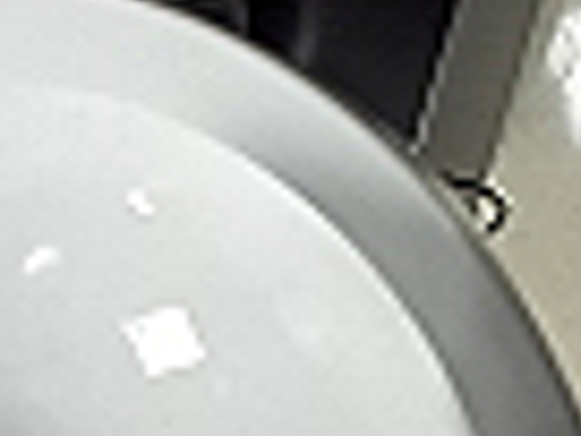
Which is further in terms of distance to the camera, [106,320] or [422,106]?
[422,106]

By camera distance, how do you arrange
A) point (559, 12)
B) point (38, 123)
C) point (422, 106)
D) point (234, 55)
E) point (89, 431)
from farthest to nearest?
point (559, 12)
point (422, 106)
point (89, 431)
point (38, 123)
point (234, 55)

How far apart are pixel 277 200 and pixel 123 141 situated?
3.1 cm

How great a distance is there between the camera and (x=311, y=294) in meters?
0.136

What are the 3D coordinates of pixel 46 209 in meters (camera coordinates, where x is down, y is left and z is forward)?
(-0.002, 0.047, 0.158)

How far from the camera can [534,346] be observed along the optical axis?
0.380 ft

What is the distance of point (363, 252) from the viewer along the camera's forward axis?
11.8cm

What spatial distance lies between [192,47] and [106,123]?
0.027 meters

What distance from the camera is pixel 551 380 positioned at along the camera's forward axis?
4.61 inches

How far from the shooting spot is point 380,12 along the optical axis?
42.0 centimetres

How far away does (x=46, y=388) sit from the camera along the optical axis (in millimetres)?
173

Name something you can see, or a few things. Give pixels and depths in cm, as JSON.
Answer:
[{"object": "white dish", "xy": [72, 312], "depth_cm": 16.6}]

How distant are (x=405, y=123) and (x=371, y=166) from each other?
32.1 centimetres

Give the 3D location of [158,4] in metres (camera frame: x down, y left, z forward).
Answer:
(-0.034, 0.021, 0.125)

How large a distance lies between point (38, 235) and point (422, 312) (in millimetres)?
83

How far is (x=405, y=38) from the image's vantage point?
1.367ft

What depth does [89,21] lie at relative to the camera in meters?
0.126

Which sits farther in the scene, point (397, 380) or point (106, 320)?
point (106, 320)
